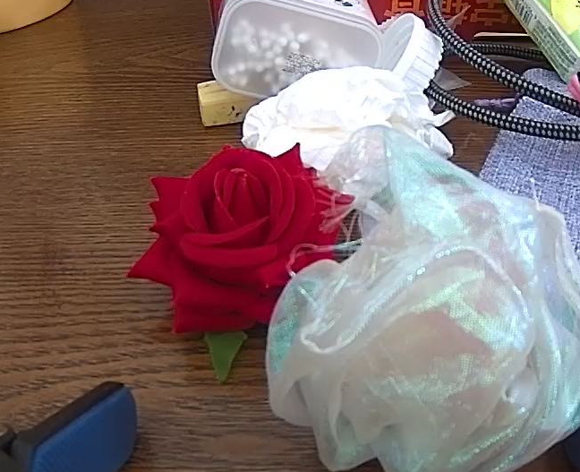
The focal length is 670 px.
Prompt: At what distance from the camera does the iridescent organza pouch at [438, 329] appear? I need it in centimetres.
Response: Roughly 10.1 cm.

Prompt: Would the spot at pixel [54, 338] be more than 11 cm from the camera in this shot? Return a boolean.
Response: true

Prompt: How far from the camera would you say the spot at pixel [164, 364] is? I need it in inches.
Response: The spot at pixel [164, 364] sits about 6.8 in away.

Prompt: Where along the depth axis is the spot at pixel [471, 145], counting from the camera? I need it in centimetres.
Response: Roughly 24.9 cm.

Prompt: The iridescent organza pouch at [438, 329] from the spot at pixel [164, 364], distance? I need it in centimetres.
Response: That's roughly 9.3 cm.

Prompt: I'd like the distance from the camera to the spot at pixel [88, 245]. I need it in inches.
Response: Close to 8.4 in.

